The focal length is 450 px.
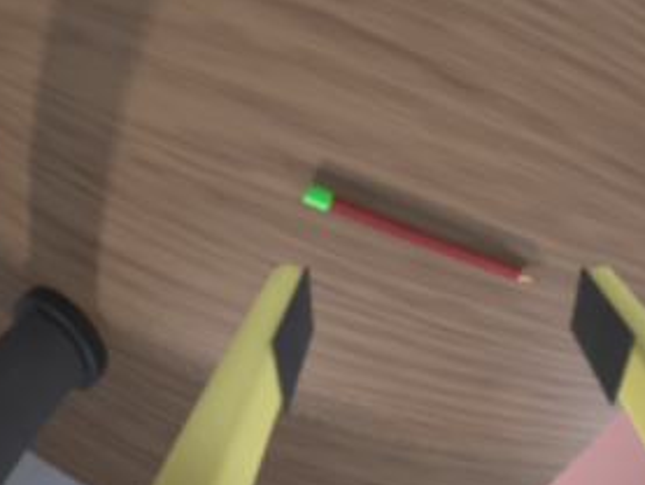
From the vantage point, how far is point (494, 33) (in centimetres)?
17.7

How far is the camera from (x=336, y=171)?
223 mm

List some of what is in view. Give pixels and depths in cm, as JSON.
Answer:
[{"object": "pencil", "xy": [413, 234], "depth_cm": 22.1}]

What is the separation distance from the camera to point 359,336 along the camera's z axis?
0.878 feet

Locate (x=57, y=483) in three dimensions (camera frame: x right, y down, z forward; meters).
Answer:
(-0.356, 0.324, 0.474)

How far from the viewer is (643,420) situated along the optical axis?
2.50 inches

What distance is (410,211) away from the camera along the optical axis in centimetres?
22.5

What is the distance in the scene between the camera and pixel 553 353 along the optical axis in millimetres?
251

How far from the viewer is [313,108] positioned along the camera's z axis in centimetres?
21.1

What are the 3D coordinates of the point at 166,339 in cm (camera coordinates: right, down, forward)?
(-11.0, 7.0, 30.3)

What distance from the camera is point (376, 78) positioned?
19.8cm
